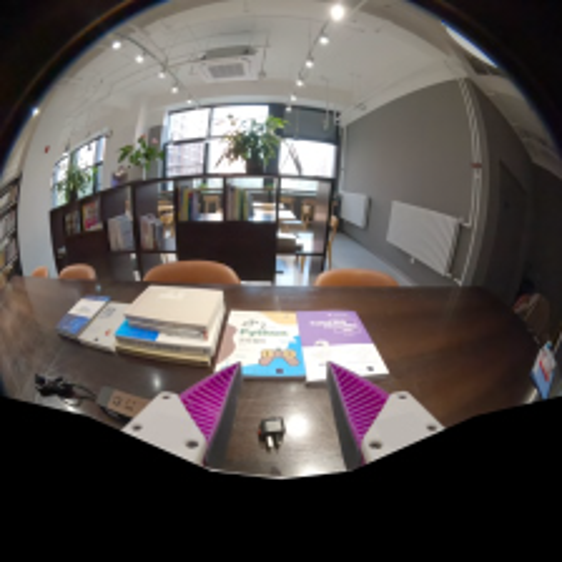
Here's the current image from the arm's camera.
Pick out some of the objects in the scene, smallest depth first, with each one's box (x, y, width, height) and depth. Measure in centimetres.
- power strip: [95, 386, 53, 33], 27.3 cm
- blue and white book: [115, 306, 111, 50], 43.4 cm
- stack of books: [115, 286, 111, 80], 45.2 cm
- purple and white book: [296, 311, 93, 73], 55.3 cm
- orange chair: [143, 261, 98, 23], 88.0 cm
- orange chair: [314, 268, 85, 18], 94.0 cm
- green potted plant: [216, 115, 70, 58], 138.1 cm
- green potted plant: [118, 135, 45, 43], 142.0 cm
- dark wooden bookshelf: [50, 173, 284, 108], 157.9 cm
- white radiator: [386, 201, 73, 75], 234.6 cm
- white radiator: [341, 191, 28, 37], 466.0 cm

